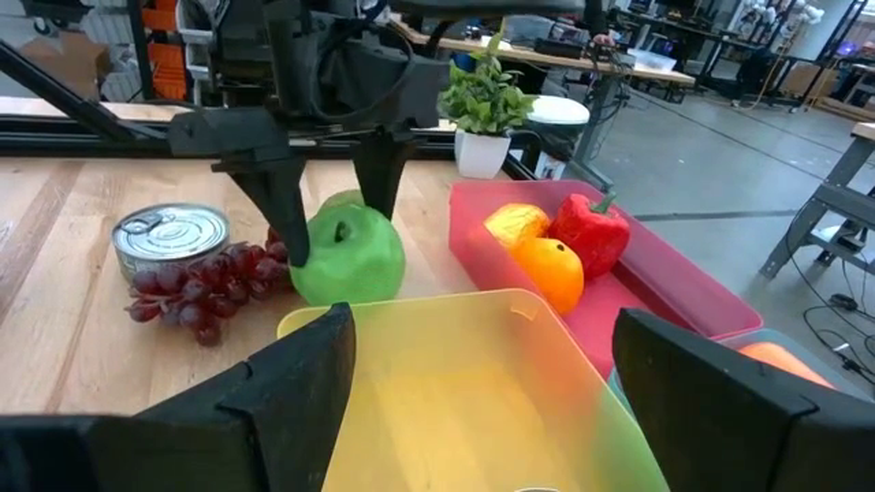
Input: how far is the tin can at x=167, y=235 away from the gripper tips
No need to be exact. Write numbers in words.
Output: Thirty-four centimetres.
